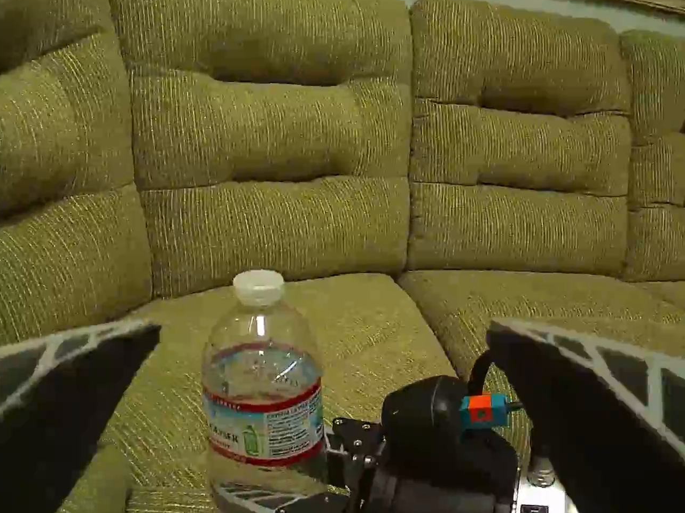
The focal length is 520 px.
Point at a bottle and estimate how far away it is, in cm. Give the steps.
Pixel: (264, 388)
Endpoints: (209, 433), (322, 426)
Size in the image = √((322 - 209)² + (433 - 426)²) = 113 px
True size ≈ 6.2 cm
Distance from the camera = focal length · true size / size in the image = 520 · 6.2 / 113 = 28.5 cm
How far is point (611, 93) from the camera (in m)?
1.29
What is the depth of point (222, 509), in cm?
27.3
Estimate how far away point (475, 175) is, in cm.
125.0
